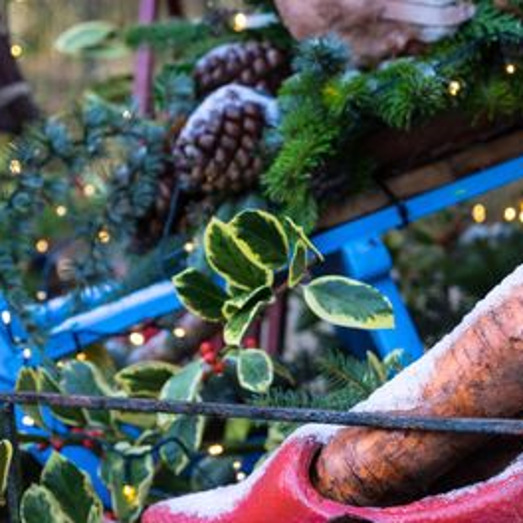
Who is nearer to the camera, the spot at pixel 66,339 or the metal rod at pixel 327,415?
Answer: The metal rod at pixel 327,415.
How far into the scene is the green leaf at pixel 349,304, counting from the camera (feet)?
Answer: ~3.7 ft.
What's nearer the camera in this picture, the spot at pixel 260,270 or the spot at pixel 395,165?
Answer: The spot at pixel 260,270.
